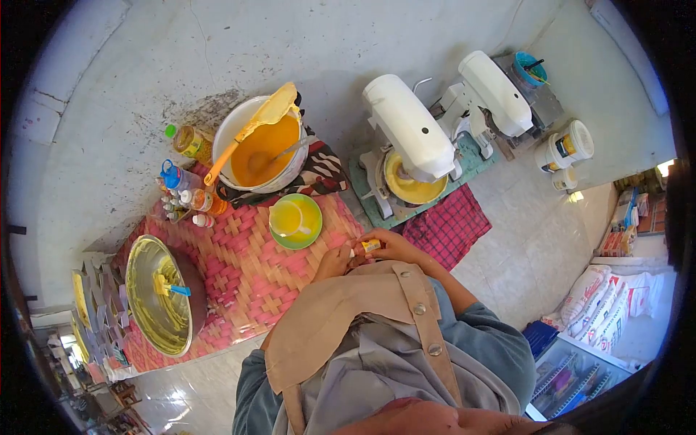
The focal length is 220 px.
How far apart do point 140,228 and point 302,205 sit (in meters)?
0.781

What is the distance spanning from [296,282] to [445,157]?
576mm

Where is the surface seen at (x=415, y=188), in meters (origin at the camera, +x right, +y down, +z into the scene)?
(0.306, -0.116, 0.915)

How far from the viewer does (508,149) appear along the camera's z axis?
3.875ft

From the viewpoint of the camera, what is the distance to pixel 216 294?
58.5 centimetres

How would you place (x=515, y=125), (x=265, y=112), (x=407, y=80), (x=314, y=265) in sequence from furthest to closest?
1. (x=407, y=80)
2. (x=515, y=125)
3. (x=314, y=265)
4. (x=265, y=112)

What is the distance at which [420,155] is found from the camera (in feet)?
2.089

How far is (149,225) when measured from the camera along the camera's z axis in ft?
2.120

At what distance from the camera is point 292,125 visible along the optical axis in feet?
1.948

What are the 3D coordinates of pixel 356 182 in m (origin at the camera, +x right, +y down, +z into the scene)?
(0.072, -0.194, 1.305)

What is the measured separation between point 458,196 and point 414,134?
808mm

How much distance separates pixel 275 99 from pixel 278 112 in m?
0.048

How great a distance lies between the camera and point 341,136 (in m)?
1.095

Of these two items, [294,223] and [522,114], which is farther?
[522,114]

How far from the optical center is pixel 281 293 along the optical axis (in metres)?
0.568

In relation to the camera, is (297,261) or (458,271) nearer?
(297,261)

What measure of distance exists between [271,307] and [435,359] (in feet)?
1.640

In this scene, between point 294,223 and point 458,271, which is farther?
point 458,271

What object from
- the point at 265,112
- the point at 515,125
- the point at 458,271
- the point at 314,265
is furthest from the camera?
the point at 458,271

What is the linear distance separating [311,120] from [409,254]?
655 mm

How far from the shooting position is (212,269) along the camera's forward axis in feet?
1.949

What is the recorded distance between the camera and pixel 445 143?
62.2 cm

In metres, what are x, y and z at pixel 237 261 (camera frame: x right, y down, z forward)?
(-0.312, 0.132, 0.587)
